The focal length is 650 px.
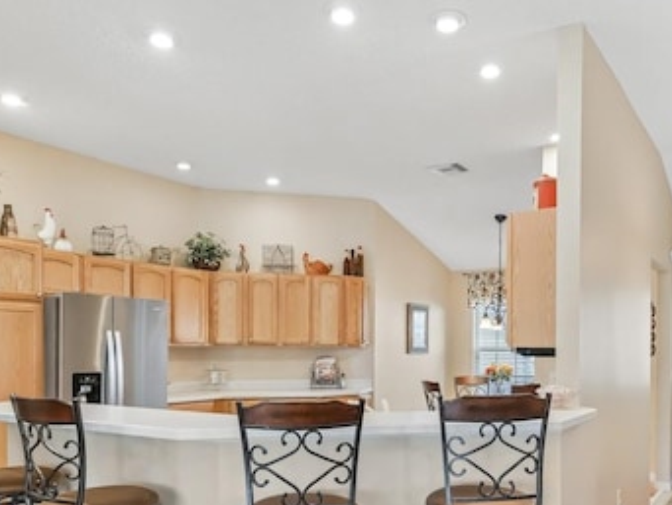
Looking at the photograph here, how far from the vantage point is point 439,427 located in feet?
8.47

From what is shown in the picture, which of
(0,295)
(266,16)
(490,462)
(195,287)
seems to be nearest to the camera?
(490,462)

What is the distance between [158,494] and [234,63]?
2508 millimetres

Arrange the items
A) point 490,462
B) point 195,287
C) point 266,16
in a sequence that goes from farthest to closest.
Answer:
point 195,287 → point 266,16 → point 490,462

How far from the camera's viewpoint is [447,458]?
2339 millimetres

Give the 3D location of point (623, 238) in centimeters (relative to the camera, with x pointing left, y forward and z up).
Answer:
(-186, 410, 9)

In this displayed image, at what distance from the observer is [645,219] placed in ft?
15.5

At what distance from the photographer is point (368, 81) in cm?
425

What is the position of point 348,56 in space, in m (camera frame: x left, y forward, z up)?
(-0.09, 3.88, 1.10)

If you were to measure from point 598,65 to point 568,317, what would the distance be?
1425 millimetres

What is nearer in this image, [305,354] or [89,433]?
[89,433]

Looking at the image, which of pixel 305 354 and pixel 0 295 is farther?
pixel 305 354

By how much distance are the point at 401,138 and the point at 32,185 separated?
9.81ft

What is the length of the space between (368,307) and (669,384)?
3.11 meters

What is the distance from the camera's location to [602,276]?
3.59m

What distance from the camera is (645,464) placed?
449cm

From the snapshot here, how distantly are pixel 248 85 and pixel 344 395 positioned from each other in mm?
3485

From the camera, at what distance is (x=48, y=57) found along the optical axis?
4.06 meters

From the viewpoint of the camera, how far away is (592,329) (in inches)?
133

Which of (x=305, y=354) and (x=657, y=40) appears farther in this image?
(x=305, y=354)

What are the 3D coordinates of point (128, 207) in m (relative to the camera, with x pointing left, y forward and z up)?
(1.90, 6.36, 0.39)

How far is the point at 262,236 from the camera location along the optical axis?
280 inches

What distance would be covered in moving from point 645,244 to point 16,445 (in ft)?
14.1
